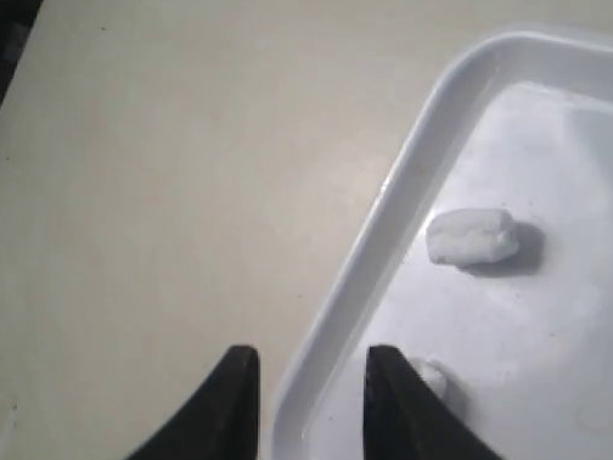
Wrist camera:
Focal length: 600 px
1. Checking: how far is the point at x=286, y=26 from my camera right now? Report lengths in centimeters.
Approx. 32.7 cm.
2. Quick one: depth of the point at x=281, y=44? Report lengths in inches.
Approx. 12.8 in.
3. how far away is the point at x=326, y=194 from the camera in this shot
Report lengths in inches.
Approx. 10.6 in.
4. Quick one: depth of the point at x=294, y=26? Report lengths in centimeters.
Approx. 32.1 cm.
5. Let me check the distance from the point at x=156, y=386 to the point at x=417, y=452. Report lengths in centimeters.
Approx. 27.8 cm.
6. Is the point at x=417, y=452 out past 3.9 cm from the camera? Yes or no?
Yes.
